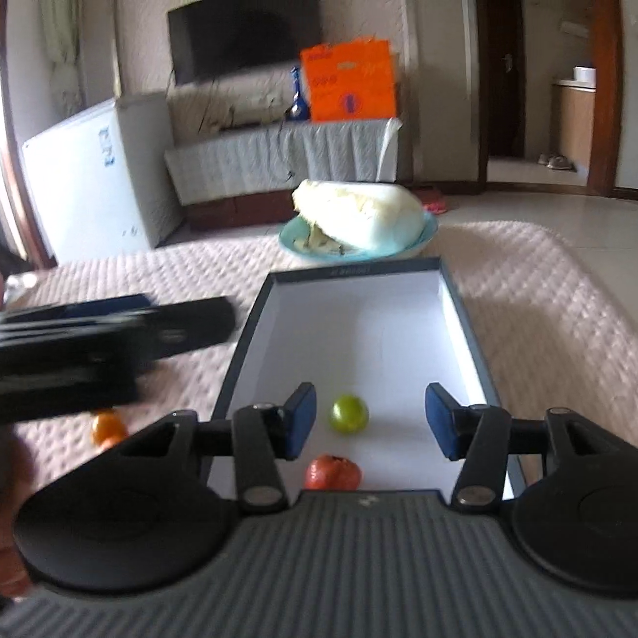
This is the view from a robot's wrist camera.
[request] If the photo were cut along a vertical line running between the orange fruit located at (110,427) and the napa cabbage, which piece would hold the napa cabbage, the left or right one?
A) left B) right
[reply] B
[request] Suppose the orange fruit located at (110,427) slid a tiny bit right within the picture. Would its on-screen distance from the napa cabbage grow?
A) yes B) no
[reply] B
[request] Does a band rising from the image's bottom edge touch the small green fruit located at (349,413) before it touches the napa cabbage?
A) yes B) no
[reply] A
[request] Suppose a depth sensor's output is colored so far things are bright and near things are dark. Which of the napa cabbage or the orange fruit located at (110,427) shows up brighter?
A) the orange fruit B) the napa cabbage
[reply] B
